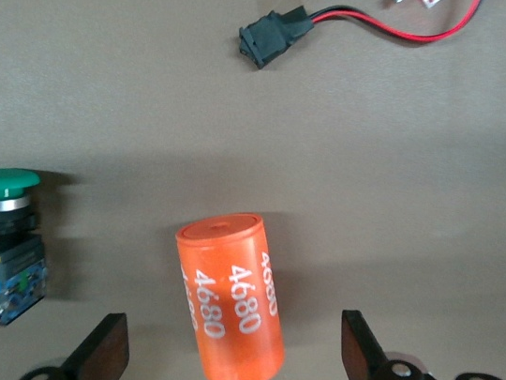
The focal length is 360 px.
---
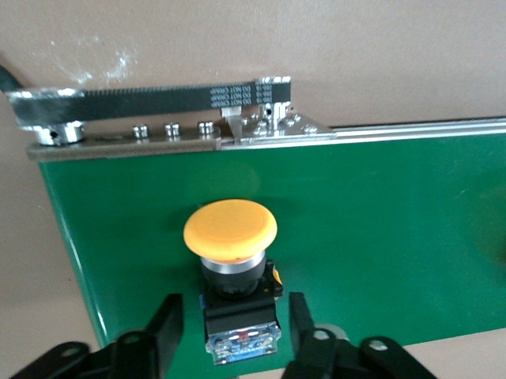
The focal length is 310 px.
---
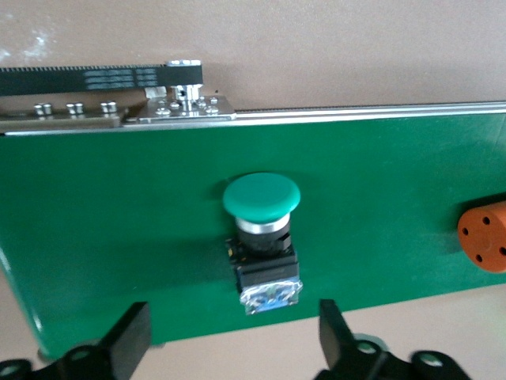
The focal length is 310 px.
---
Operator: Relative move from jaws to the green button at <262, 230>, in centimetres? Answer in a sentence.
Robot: Move the gripper 1.4 centimetres right, 4.3 centimetres up and 0.4 centimetres forward.
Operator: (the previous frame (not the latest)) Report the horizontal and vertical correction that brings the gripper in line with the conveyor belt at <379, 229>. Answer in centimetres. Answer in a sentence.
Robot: Move 7.9 centimetres right and 4.2 centimetres up to align with the conveyor belt at <379, 229>.
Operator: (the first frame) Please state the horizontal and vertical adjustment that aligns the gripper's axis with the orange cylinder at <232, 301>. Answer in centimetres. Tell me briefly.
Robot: Roughly 0.3 centimetres left and 0.4 centimetres up.
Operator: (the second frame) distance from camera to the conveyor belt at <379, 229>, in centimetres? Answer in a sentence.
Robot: The conveyor belt at <379, 229> sits about 16.8 centimetres away.
